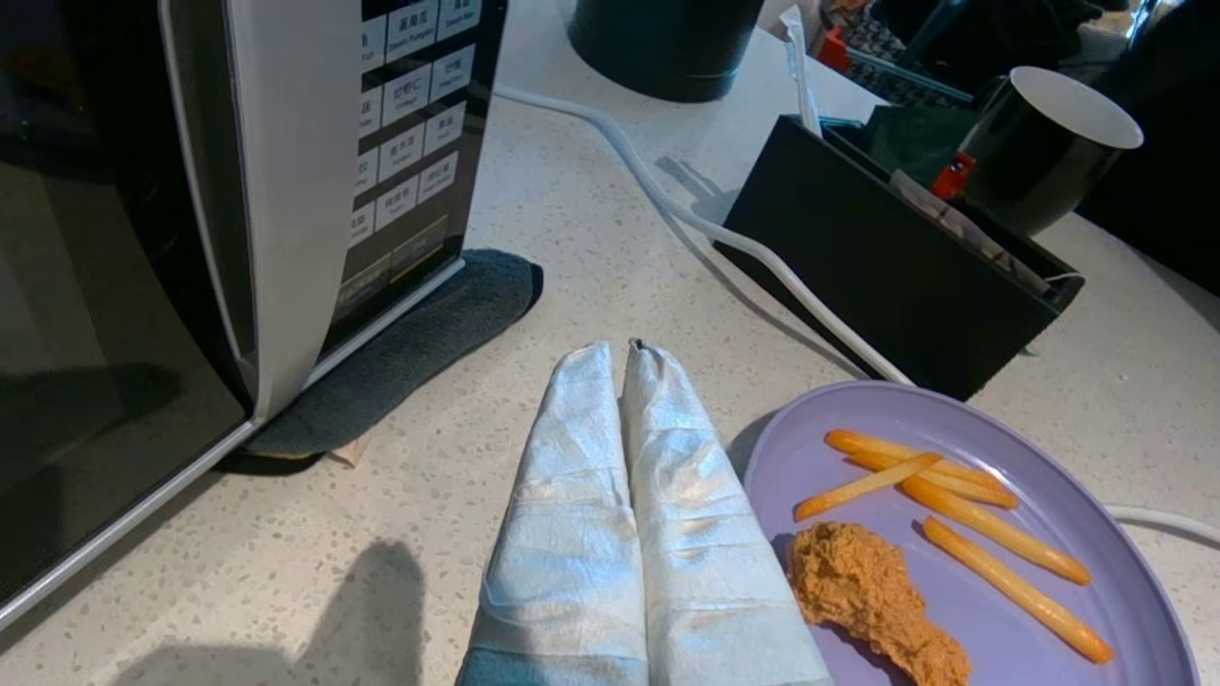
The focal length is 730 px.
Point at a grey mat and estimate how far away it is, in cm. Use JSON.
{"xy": [404, 339], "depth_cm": 31.4}
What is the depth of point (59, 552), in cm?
20.3
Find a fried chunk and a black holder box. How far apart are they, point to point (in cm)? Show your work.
Fried chunk: at (874, 604), depth ≈ 27.6 cm
Black holder box: at (892, 261), depth ≈ 37.4 cm
Offset in the image plane ≈ 16.0 cm
Depth offset = 37.4 - 27.6 = 9.8 cm
Total distance = √(offset in the image plane² + depth offset²) = √(16.0² + 9.8²) = 18.8 cm
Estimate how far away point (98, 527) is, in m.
0.215
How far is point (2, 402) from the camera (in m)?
0.163
